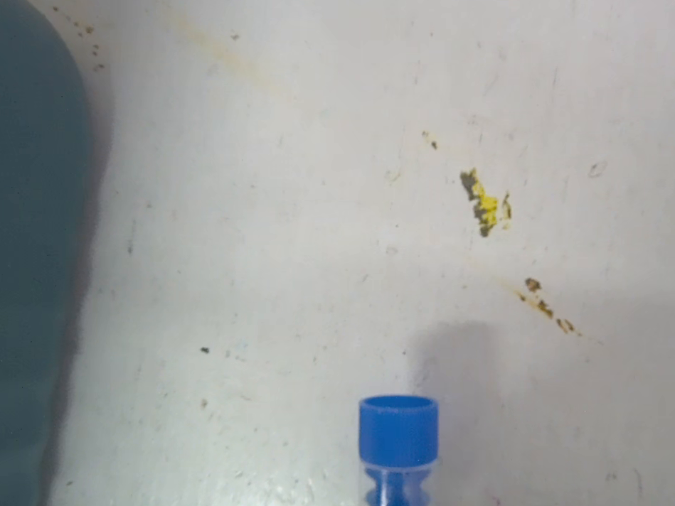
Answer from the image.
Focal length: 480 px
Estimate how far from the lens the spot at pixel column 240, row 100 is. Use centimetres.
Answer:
13
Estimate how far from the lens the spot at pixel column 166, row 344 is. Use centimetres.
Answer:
12
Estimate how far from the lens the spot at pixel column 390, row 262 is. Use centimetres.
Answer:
11
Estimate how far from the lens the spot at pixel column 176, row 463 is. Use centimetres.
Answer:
12
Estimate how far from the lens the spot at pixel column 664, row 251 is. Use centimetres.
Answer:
10
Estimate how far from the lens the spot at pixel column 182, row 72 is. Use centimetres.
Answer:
13
